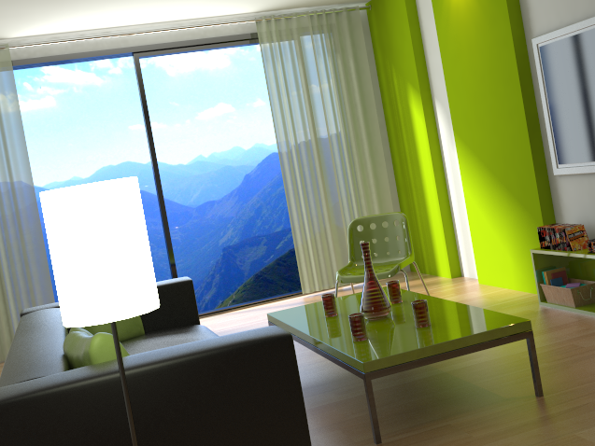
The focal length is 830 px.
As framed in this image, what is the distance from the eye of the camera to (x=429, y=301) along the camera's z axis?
4.50 meters

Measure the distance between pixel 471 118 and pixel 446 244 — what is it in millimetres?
1330

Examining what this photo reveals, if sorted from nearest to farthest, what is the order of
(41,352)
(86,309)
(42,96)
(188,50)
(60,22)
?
(86,309)
(41,352)
(60,22)
(188,50)
(42,96)

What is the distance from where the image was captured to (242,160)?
1370 centimetres

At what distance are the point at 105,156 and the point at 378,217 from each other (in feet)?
27.3

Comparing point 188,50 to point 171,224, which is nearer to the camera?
point 188,50

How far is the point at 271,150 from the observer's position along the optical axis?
13.7 metres

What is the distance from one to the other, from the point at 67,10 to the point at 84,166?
7.20m

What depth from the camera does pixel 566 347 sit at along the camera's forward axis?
4.38 metres

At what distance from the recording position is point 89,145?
1323 centimetres

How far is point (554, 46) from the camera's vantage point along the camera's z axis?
5224 mm

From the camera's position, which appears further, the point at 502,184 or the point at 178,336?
the point at 502,184

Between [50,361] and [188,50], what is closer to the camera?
[50,361]

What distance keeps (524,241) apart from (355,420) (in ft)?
8.56

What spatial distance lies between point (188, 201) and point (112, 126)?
66.7 inches

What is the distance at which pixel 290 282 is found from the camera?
1384cm

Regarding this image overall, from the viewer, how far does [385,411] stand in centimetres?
388

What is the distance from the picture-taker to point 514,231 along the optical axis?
19.8 ft

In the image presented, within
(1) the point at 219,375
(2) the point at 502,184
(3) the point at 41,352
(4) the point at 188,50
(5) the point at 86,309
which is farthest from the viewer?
(4) the point at 188,50

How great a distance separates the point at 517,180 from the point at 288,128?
249 cm

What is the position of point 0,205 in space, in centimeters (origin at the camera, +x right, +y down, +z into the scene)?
(-244, -15, 695)

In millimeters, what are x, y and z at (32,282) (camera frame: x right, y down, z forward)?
(-2185, 485, 6991)

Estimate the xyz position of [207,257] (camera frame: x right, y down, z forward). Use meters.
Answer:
(-1.47, 0.55, 13.75)
